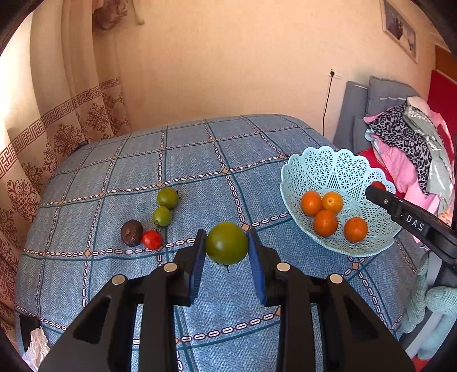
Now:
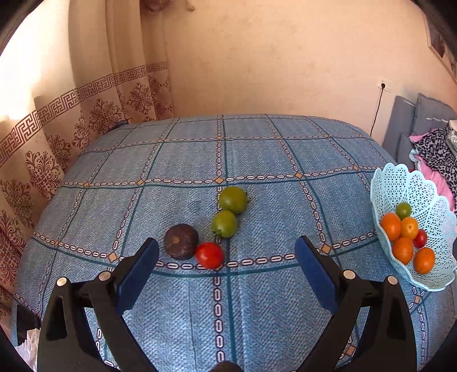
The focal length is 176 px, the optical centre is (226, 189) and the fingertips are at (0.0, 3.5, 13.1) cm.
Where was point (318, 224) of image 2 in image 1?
[238, 208]
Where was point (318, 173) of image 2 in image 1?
[244, 166]
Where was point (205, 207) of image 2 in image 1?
[149, 206]
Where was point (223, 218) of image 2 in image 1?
[160, 212]
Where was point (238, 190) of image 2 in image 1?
[170, 190]
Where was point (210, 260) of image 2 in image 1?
[152, 243]
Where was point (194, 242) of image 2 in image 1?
[140, 231]
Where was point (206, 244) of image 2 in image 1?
[149, 232]
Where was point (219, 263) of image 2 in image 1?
[159, 245]
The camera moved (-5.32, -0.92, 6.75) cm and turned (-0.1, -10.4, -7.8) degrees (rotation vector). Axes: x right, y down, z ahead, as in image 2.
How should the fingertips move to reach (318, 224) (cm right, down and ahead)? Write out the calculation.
In image 1: (238, 208)
Lens distortion: too large to triangulate
Depth: about 20.0 cm
Right of the camera: about 11.8 cm
Down from the camera: about 4.5 cm
From the fingertips = (right, down, depth) - fingertips = (11.8, 4.5, 20.0) - (0.0, 3.5, 13.1) = (11.8, 1.0, 6.9) cm
Between the fingers? no
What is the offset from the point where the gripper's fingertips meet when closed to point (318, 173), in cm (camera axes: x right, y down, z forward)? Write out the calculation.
In image 1: (244, 166)
Lens distortion: too large to triangulate
Depth: about 26.9 cm
Right of the camera: about 15.7 cm
Down from the camera: about -2.7 cm
From the fingertips = (right, down, depth) - fingertips = (15.7, -2.7, 26.9) - (0.0, 3.5, 13.1) = (15.7, -6.2, 13.8) cm
Between the fingers? no
